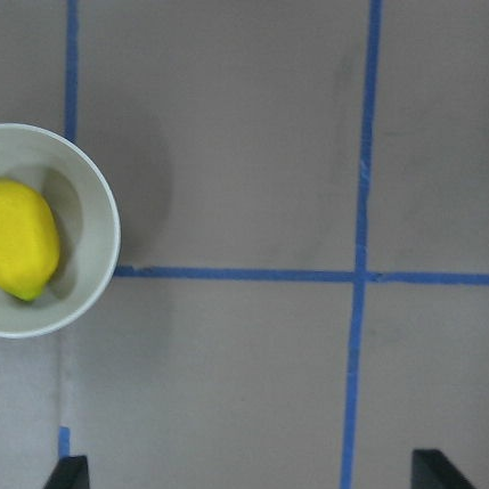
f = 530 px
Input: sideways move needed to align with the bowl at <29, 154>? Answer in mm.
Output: 151 mm left
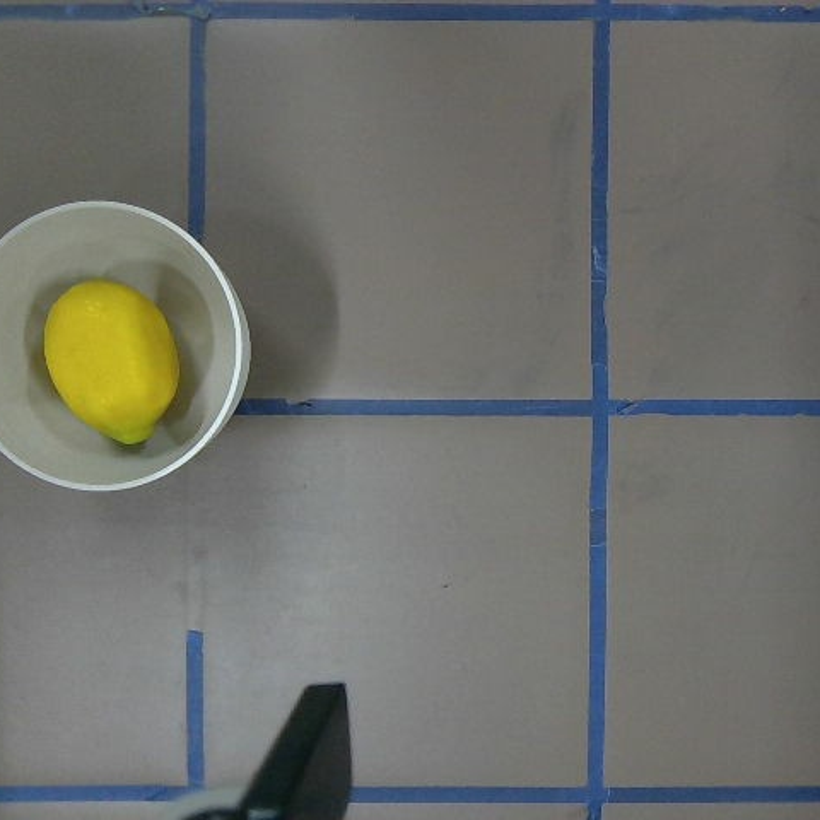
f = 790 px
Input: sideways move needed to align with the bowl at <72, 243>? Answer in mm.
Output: 263 mm left
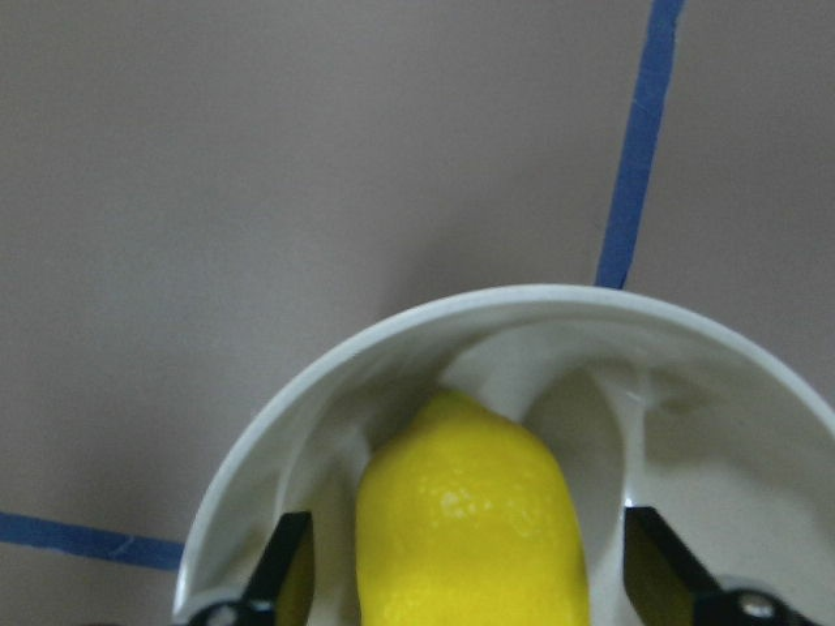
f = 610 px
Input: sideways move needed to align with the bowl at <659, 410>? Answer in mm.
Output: 62 mm right
